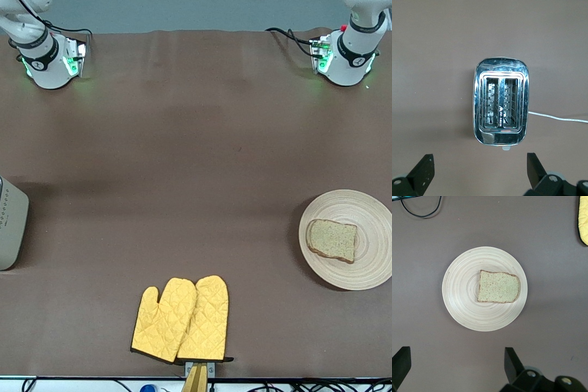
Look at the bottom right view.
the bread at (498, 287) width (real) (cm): 14
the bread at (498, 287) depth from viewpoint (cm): 57
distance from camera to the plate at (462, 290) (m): 0.60
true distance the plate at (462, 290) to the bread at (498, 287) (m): 0.13
